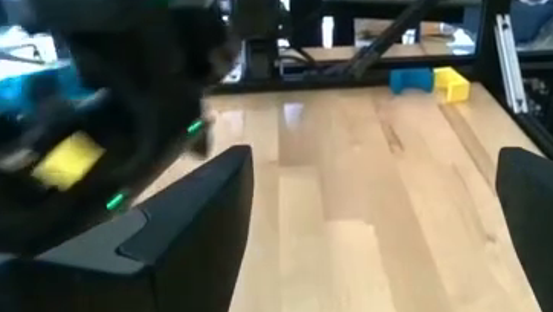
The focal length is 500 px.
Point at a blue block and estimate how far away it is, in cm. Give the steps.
Position in the image: (414, 78)
Edges: (390, 81), (433, 81)
Size in pixels = 433 − 390 = 43 px
Actual size ≈ 6.6 cm
Distance = focal length × actual size / size in pixels = 500 × 6.6 / 43 = 76.7 cm
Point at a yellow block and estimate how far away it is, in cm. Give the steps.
Position in the image: (67, 162)
Edges: (54, 149), (83, 177)
Size in pixels = √((83 − 54)² + (177 − 149)²) = 40 px
Actual size ≈ 1.8 cm
Distance = focal length × actual size / size in pixels = 500 × 1.8 / 40 = 22.5 cm
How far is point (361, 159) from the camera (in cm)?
60.6
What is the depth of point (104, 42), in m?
0.23
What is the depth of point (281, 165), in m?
0.60
